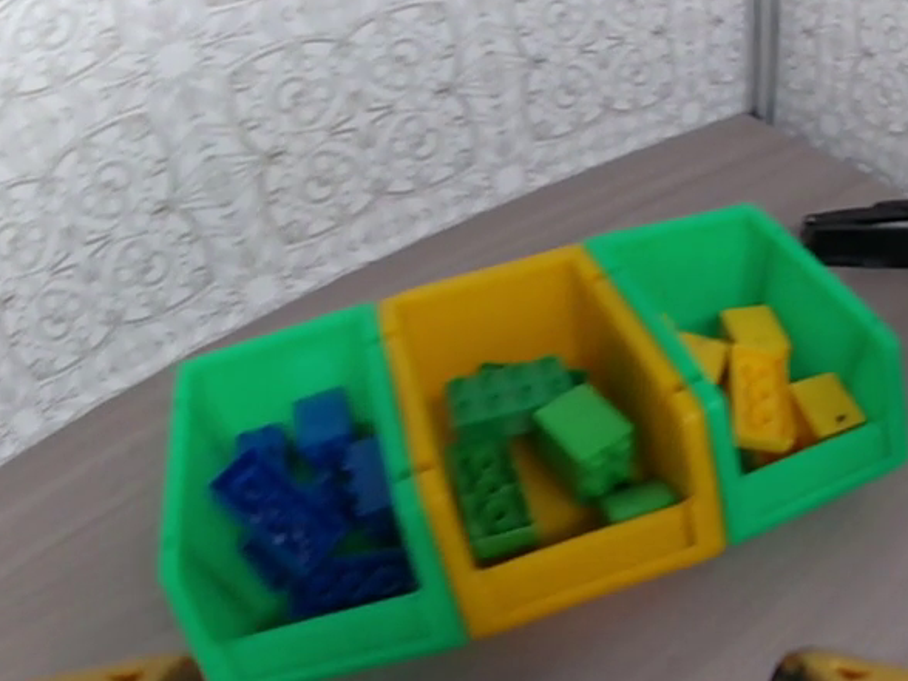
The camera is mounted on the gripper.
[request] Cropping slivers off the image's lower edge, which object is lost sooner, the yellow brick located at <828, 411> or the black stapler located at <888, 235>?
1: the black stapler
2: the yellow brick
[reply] 2
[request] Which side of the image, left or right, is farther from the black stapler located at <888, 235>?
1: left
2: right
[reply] 1
